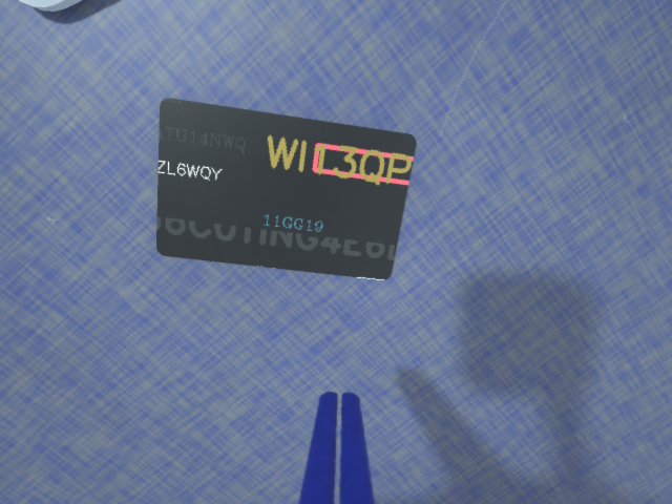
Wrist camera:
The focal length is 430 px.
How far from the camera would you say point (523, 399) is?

0.183m

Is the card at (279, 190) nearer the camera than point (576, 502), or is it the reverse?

the card at (279, 190)

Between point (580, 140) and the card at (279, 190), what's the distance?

0.108m

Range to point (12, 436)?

0.171m

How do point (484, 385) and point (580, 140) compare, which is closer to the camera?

point (580, 140)

